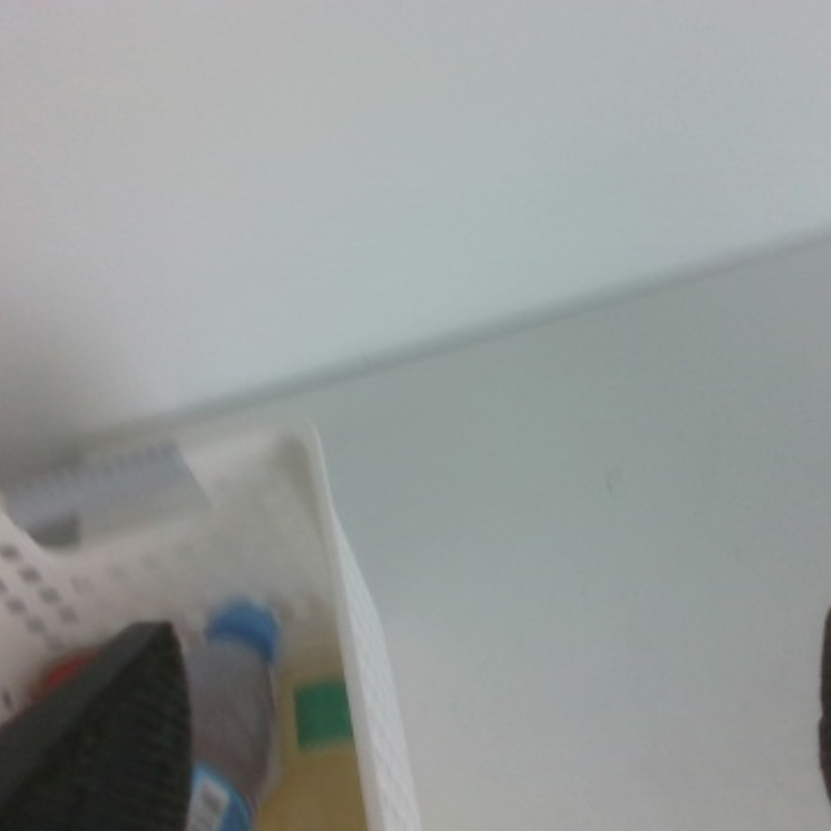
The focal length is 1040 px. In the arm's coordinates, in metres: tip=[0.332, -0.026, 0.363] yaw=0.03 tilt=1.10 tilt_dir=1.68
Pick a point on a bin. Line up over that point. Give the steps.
Bin: pixel (349, 605)
Spot straight below the gripper: below the picture
Offset right in the picture ≈ -0.081 m
Offset up in the picture ≈ 0.121 m
Picture right, in the arm's axes = (cos(yaw), sin(yaw)) = (cos(0.03), sin(0.03)) = (1.000, 0.030)
Picture up, in the arm's axes = (-sin(yaw), cos(yaw)) = (-0.030, 1.000)
Move = offset right × picture right + offset up × picture up = -0.081 × (1.000, 0.030) + 0.121 × (-0.030, 1.000) = (-0.085, 0.119) m
Goal = tip + move = (0.332, -0.026) + (-0.085, 0.119) = (0.247, 0.093) m
Distance to move = √((-0.085)² + 0.119²) = 0.146 m
Lined up before the move (within 0.02 m)? 0.146 ≥ 0.02, so no
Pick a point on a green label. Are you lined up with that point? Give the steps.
Green label: pixel (322, 716)
Spot straight below the gripper: below the picture
Offset right in the picture ≈ -0.134 m
Offset up in the picture ≈ 0.146 m
Picture right, in the arm's axes = (cos(yaw), sin(yaw)) = (cos(0.03), sin(0.03)) = (1.000, 0.030)
Picture up, in the arm's axes = (-sin(yaw), cos(yaw)) = (-0.030, 1.000)
Move = offset right × picture right + offset up × picture up = -0.134 × (1.000, 0.030) + 0.146 × (-0.030, 1.000) = (-0.138, 0.142) m
Goal = tip + move = (0.332, -0.026) + (-0.138, 0.142) = (0.194, 0.116) m
Distance to move = √((-0.138)² + 0.142²) = 0.198 m
Lined up (within 0.02 m)? 0.198 ≥ 0.02, so no
